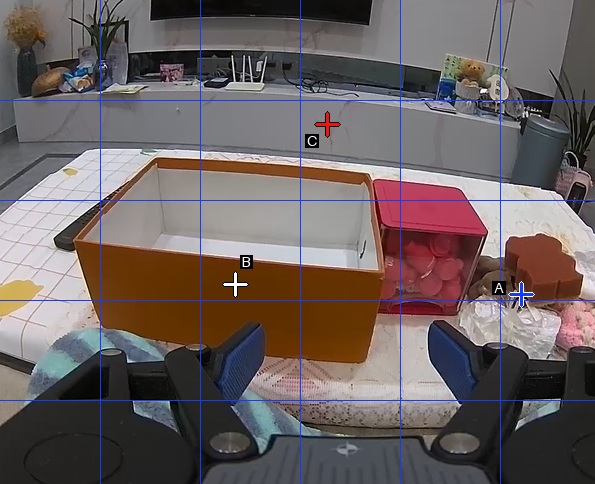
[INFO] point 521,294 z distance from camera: 0.37 m
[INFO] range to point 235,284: 0.32 m
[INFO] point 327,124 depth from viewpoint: 1.84 m
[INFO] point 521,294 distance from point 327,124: 1.60 m
